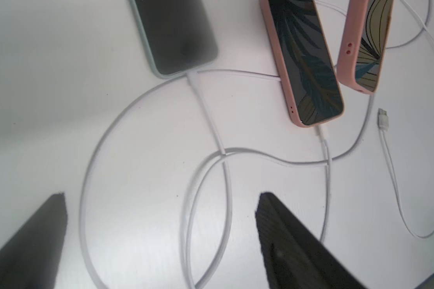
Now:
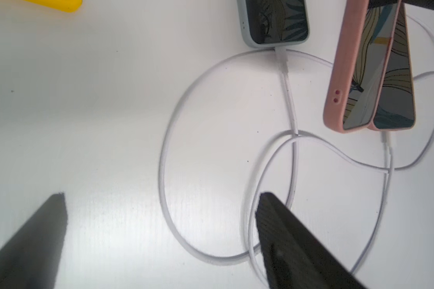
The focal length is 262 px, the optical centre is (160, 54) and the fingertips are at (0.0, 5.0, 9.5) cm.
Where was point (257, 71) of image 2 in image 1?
[173, 101]
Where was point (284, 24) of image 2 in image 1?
[191, 49]
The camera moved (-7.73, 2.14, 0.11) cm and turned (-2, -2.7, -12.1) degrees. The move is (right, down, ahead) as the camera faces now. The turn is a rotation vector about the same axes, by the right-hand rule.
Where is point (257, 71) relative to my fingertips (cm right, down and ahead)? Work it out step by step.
In image 1: (173, 101)
Lens distortion: small
With the camera's turn undone = (173, 101) rotated by (2, 2.7, 12.1) degrees = (176, 95)
Disparity in x = 176 − 257 = -81 px
Pixels from centre = 176 − 160 = 16 px
Depth = (focal length × move right − pixels from centre × move ahead) / disparity = (262 × (-7.73) − 16 × 0.11) / (-81) = (-2025.26 − 1.76) / (-81) = -2027.02 / (-81) = 25.0 cm
Right of the camera = (x − centre x) × depth / focal length = (257 − 160) × 25.0 / 262 = 9.3 cm
Down from the camera = (y − centre y) × depth / focal length = (71 − 54) × 25.0 / 262 = 1.6 cm
Offset = (right, down, depth) − fingertips = (9.3, 1.6, 25.0) − (0.0, 5.0, 9.5) = (9.3, -3.4, 15.5) cm
If I closed now, would that point be between the fingertips? no
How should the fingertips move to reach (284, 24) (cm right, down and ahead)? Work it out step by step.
In image 1: (191, 49)
Lens distortion: small
With the camera's turn undone = (191, 49) rotated by (2, 2.7, 12.1) degrees = (205, 48)
Disparity in x = 205 − 284 = -79 px
Pixels from centre = 205 − 160 = 45 px
Depth = (focal length × move right − pixels from centre × move ahead) / disparity = (262 × (-7.73) − 45 × 0.11) / (-79) = (-2025.26 − 4.95) / (-79) = -2030.21 / (-79) = 25.7 cm
Right of the camera ≈ 12.2 cm
Down from the camera ≈ -2.7 cm
Offset = (right, down, depth) − fingertips = (12.2, -2.7, 25.7) − (0.0, 5.0, 9.5) = (12.2, -7.7, 16.2) cm
If I closed now, would that point be between the fingertips? no
